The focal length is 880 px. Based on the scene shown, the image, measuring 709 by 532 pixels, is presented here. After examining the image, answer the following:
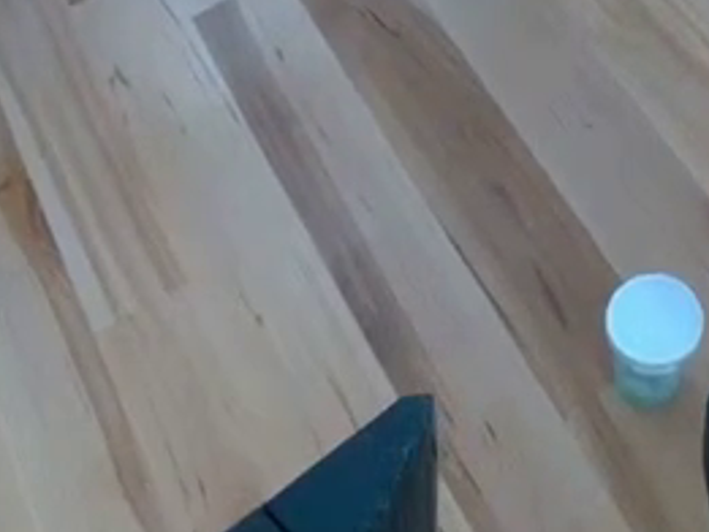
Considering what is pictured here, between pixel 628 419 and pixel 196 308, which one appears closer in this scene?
pixel 628 419

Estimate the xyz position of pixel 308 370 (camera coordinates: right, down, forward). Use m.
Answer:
(-0.015, 0.037, 0.320)

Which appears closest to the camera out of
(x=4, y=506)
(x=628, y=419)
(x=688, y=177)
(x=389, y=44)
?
(x=628, y=419)

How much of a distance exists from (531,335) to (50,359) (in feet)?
0.590

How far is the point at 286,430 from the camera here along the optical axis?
0.313m

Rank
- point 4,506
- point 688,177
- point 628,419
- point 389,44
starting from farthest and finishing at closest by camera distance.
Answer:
point 389,44 > point 4,506 > point 688,177 > point 628,419

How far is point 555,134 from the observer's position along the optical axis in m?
0.330

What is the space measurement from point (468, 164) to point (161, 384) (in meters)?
0.139

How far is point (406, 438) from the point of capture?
89mm

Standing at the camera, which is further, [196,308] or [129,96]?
[129,96]

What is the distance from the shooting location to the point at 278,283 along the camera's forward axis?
0.337m

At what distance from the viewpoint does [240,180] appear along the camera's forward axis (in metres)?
0.359

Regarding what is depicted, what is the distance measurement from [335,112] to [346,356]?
10.3 centimetres

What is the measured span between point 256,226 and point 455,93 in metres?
0.093

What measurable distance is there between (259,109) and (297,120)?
0.058 ft

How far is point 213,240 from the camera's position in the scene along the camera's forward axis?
0.352 meters

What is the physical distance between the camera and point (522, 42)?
1.147 feet

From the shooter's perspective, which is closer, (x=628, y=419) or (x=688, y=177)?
(x=628, y=419)

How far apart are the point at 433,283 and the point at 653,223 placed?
82 millimetres

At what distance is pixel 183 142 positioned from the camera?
1.224 feet

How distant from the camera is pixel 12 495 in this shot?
33.2 centimetres

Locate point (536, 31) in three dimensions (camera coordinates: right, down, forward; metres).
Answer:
(0.074, -0.095, 0.350)

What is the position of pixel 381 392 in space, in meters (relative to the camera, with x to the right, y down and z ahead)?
(0.011, 0.044, 0.309)
